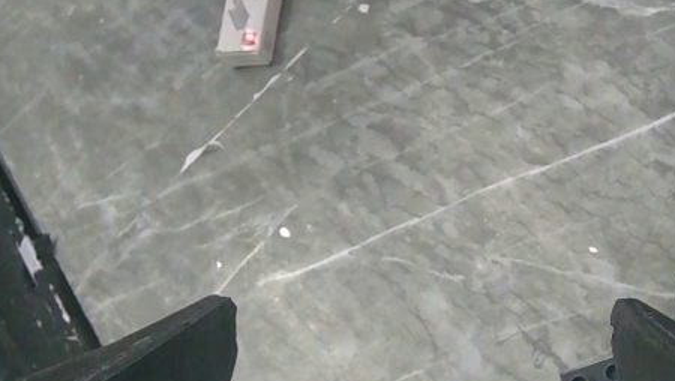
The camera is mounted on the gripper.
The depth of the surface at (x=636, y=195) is 29.6 cm.
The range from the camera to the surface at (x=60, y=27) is 52.3 cm.
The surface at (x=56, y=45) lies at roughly 51.9 cm from the camera.
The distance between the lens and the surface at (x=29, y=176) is 49.0 cm.
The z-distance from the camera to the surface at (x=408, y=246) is 34.2 cm.
